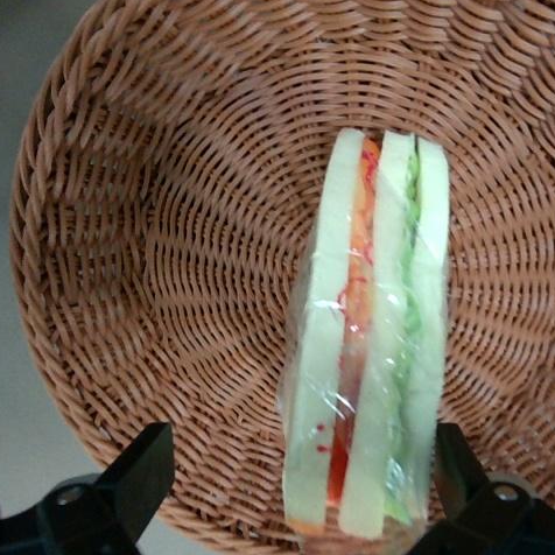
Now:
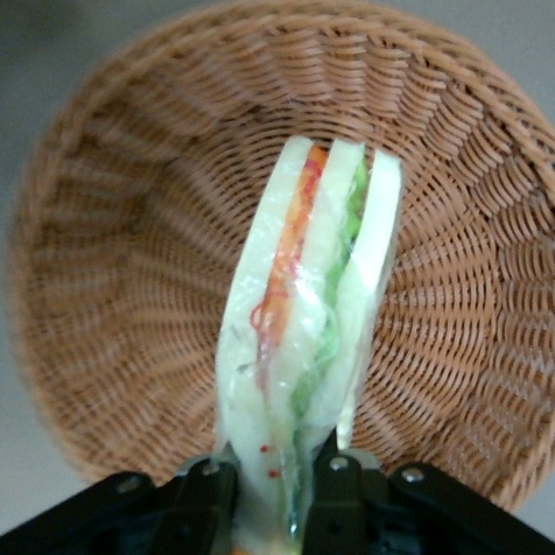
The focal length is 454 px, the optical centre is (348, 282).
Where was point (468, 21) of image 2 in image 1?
out of view
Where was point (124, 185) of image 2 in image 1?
[136, 152]
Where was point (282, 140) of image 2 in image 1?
[313, 89]
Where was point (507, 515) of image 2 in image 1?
on the gripper
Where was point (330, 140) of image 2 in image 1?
[368, 84]
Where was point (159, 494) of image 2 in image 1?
on the gripper
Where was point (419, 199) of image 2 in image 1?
[475, 145]
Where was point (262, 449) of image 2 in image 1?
moved
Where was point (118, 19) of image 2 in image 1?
out of view
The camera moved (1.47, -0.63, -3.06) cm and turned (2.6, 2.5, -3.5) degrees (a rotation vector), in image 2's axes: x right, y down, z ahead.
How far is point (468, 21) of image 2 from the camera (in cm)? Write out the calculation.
Same point in image 1: out of view, so can't triangulate
Estimated depth ≈ 24.4 cm
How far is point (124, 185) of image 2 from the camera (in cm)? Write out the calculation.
Same point in image 1: (136, 152)
Lens distortion: small
Without the rotation = (136, 152) rotated by (-2.6, -2.5, 3.5) degrees = (122, 158)
Shift in y = 158 - 185 = -27 px
Pixels from centre = 158 - 282 = -124 px
Depth = (focal length · move down - pixels from centre · move ahead) / shift = (454 · (-0.63) - (-124) · (-3.06)) / (-27) = (-286.02 - 379.44) / (-27) = -665.46 / (-27) = 24.6 cm
